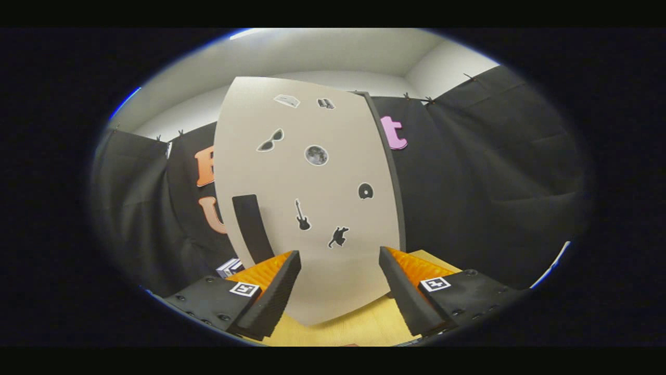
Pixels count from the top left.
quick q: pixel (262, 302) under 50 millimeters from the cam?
no

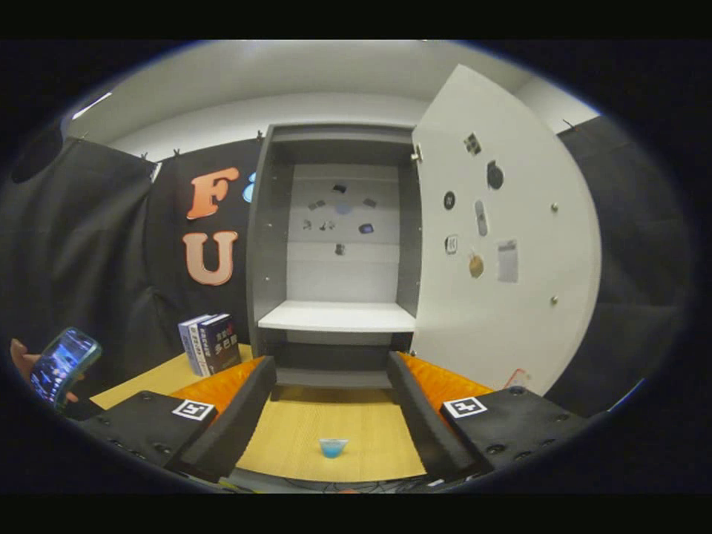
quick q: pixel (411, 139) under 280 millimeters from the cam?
no

